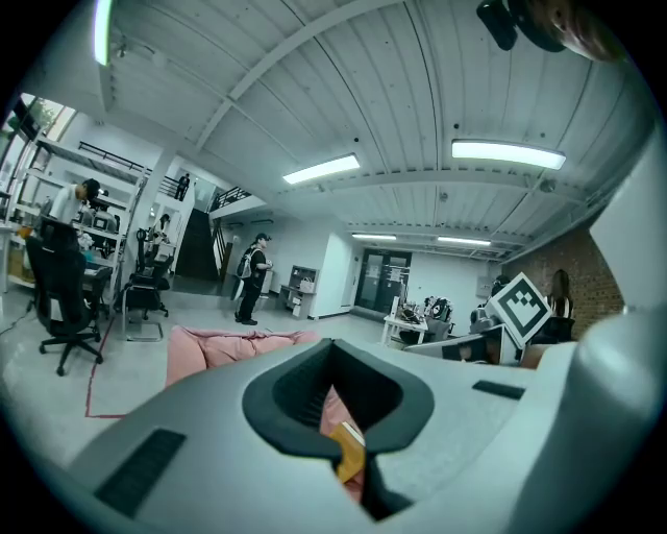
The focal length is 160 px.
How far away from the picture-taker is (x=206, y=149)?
76.89 inches

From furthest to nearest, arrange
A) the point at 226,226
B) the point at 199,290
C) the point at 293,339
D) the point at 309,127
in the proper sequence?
the point at 226,226
the point at 199,290
the point at 309,127
the point at 293,339

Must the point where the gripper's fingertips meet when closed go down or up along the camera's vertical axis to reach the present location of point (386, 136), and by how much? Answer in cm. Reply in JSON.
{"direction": "up", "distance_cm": 157.9}

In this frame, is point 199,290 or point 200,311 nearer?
point 200,311

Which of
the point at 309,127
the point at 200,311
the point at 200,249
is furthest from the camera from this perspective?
the point at 200,249

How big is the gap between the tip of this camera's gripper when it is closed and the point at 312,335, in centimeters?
69.9

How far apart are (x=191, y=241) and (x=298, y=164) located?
3.94 m

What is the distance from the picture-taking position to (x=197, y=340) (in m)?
0.41

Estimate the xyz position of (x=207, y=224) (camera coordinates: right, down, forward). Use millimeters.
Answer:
(-4111, -1325, 4372)

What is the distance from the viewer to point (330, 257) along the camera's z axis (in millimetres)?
4149

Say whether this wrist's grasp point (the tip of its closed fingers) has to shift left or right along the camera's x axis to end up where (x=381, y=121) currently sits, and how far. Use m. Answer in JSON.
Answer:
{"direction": "right", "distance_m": 0.541}

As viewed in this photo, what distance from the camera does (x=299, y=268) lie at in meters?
4.20

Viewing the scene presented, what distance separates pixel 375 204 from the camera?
125.93 inches

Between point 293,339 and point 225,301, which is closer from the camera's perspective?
point 293,339

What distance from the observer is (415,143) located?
4.869 feet

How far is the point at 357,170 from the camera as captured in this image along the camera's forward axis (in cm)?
226.2

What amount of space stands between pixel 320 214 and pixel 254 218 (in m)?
2.32

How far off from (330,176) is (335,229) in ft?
5.78

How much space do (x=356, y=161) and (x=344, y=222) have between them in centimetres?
297.8

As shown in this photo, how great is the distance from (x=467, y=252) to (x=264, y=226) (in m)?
6.68

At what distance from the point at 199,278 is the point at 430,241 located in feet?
21.84

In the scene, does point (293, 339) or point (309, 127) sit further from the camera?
point (309, 127)

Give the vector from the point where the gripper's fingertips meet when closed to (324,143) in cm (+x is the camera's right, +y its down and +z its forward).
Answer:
(-10.1, -168.6, 170.3)

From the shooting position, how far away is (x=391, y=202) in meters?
2.97

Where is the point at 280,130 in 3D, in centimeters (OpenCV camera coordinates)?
(-66.5, -175.6, 164.6)

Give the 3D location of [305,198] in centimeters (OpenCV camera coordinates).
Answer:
(-59.2, -152.0, 344.8)

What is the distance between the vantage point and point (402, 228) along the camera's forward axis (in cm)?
388.6
